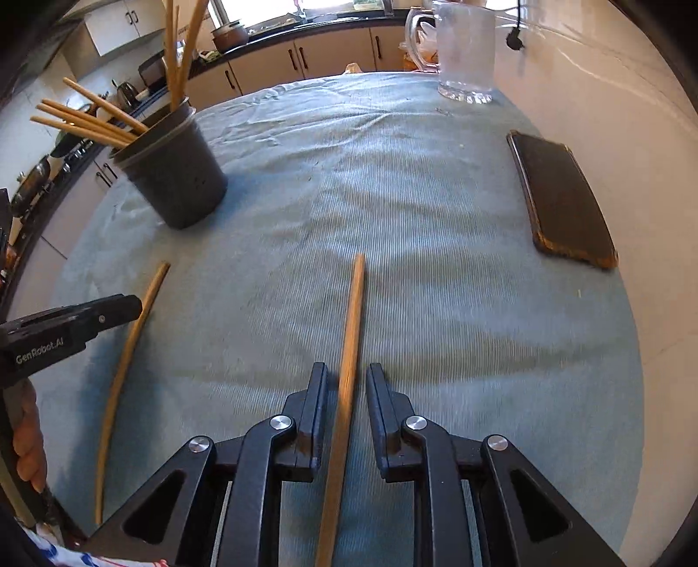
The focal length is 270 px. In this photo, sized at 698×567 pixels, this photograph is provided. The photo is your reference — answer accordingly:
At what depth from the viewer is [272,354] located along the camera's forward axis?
141mm

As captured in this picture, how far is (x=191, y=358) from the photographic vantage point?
147 millimetres

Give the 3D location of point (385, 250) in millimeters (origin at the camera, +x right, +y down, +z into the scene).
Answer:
(25, -31, 160)

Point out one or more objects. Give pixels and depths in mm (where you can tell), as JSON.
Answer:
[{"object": "glass jug", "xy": [463, 57]}, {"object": "dark phone", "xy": [563, 201], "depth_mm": 147}]

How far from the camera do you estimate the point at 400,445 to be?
74 mm

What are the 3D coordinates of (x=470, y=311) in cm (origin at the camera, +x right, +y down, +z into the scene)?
(6.9, 0.6, 13.4)

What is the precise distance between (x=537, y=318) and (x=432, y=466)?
11.3 cm

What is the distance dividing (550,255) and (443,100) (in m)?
0.25

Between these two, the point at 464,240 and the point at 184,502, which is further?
the point at 464,240

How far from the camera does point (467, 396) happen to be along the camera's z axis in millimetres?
114

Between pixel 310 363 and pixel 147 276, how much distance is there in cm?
17.5

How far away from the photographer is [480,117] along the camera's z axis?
0.745 ft

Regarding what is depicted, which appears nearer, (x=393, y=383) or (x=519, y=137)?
(x=393, y=383)

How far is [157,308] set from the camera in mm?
172

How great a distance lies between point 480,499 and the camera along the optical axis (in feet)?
0.18

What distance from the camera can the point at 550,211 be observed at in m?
0.14

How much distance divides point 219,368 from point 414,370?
109 millimetres

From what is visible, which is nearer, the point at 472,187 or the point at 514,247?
the point at 514,247
